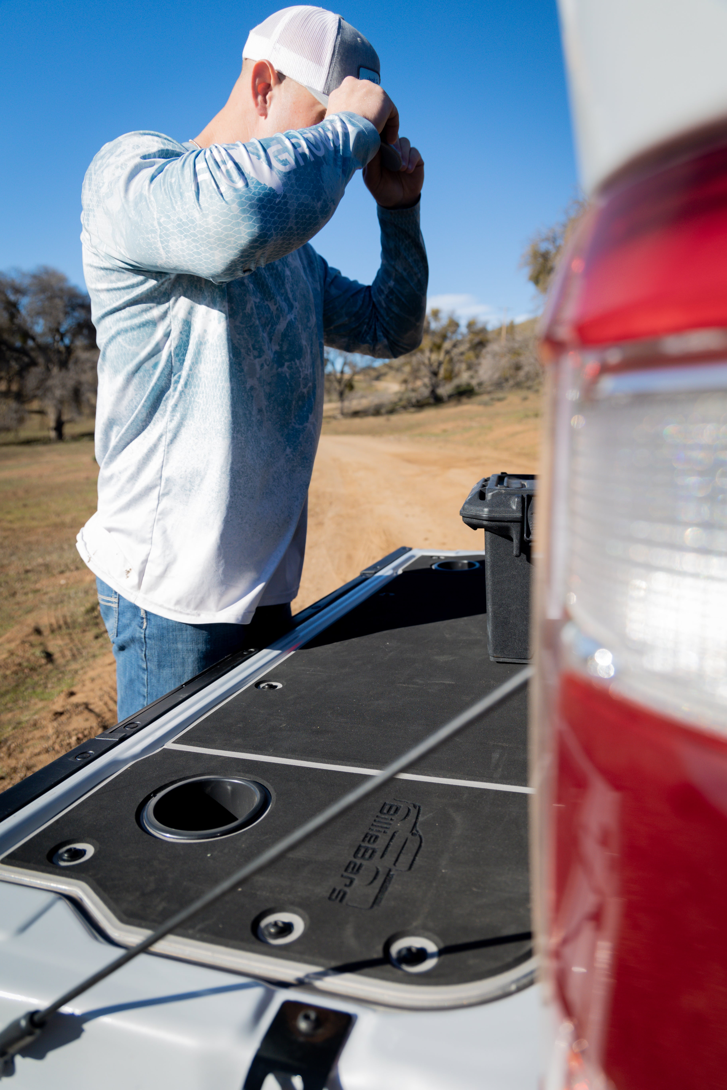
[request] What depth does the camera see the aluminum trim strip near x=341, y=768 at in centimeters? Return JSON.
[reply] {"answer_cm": 90.5}
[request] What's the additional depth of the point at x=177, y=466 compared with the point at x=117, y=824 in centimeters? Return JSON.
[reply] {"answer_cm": 31.4}
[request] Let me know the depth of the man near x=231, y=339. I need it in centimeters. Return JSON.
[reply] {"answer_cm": 111.6}
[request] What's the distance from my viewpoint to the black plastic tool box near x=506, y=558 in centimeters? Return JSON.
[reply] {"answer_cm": 118.4}
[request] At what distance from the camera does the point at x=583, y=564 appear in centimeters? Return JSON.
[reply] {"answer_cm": 49.6}
